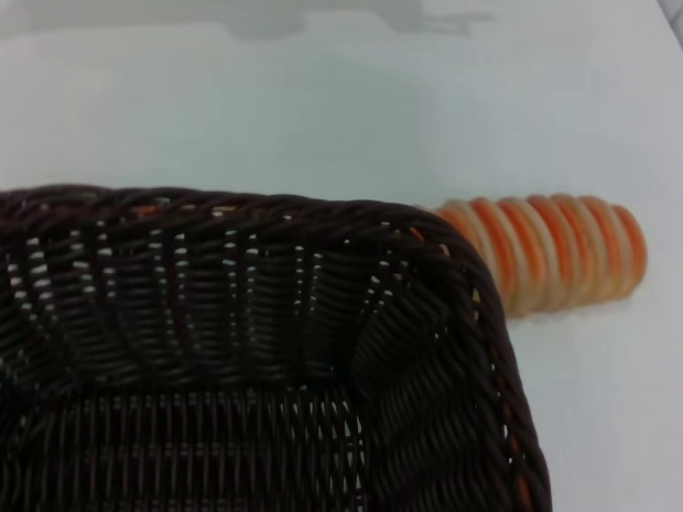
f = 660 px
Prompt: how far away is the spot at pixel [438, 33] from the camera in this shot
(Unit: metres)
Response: 0.443 metres

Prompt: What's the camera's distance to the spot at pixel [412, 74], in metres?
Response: 0.417 metres

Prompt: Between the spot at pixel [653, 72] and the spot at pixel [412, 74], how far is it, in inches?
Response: 7.8 inches

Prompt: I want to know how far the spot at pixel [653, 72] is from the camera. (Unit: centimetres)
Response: 48.9 centimetres

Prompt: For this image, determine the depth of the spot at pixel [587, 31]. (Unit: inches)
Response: 19.3 inches

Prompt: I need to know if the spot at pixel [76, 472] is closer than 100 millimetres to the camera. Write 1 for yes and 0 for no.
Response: 0

